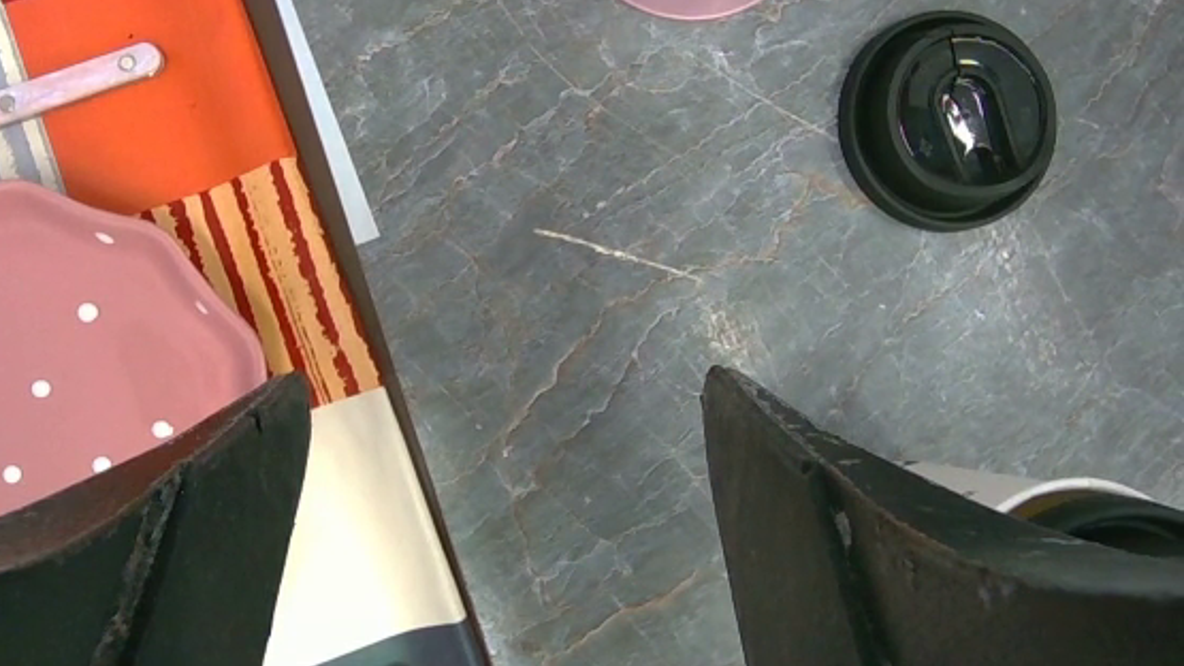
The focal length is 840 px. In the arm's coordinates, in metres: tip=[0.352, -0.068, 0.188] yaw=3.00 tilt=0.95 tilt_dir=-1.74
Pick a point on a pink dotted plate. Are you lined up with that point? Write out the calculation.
Pink dotted plate: at (20, 336)
Where the gripper would land if lowered straight down: (490, 358)
Offset right in the picture ≈ -0.172 m
Offset up in the picture ≈ 0.009 m
Picture right, in the arm's axes = (cos(yaw), sin(yaw)) = (cos(3.00), sin(3.00)) = (-0.990, 0.141)
Picture up, in the arm's axes = (-sin(yaw), cos(yaw)) = (-0.141, -0.990)
Move = offset right * picture right + offset up * picture up = -0.172 * (-0.990, 0.141) + 0.009 * (-0.141, -0.990) = (0.169, -0.033) m
Target = tip + move = (0.352, -0.068) + (0.169, -0.033) = (0.521, -0.101) m
Length of the move = sqrt(0.169^2 + (-0.033)^2) = 0.172 m
Lined up (within 0.02 m)? 0.172 >= 0.02, so no
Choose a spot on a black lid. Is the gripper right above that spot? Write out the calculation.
Black lid: at (950, 105)
Where the gripper would land if lowered straight down: (490, 358)
Offset right in the picture ≈ 0.178 m
Offset up in the picture ≈ 0.097 m
Picture right, in the arm's axes = (cos(yaw), sin(yaw)) = (cos(3.00), sin(3.00)) = (-0.990, 0.141)
Picture up, in the arm's axes = (-sin(yaw), cos(yaw)) = (-0.141, -0.990)
Move = offset right * picture right + offset up * picture up = 0.178 * (-0.990, 0.141) + 0.097 * (-0.141, -0.990) = (-0.190, -0.071) m
Target = tip + move = (0.352, -0.068) + (-0.190, -0.071) = (0.162, -0.139) m
Length of the move = sqrt((-0.190)^2 + (-0.071)^2) = 0.203 m
Lined up (within 0.02 m)? 0.203 >= 0.02, so no
